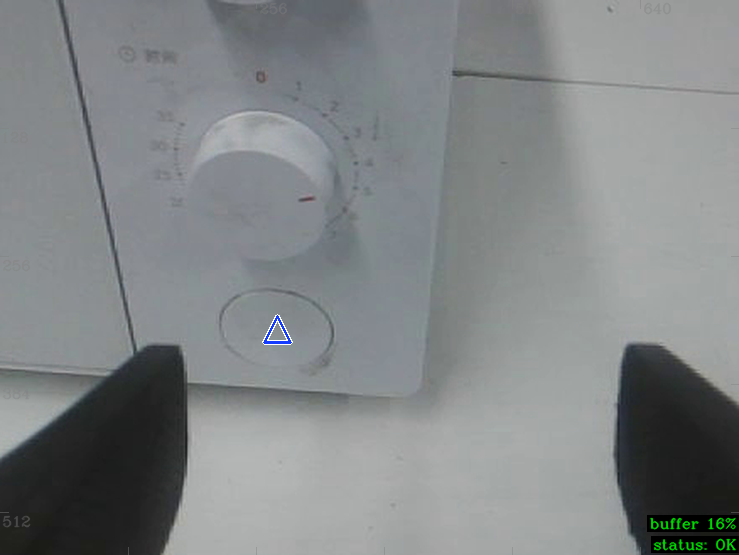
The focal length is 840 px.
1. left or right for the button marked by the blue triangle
left
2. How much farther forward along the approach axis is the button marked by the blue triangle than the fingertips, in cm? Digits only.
12.6
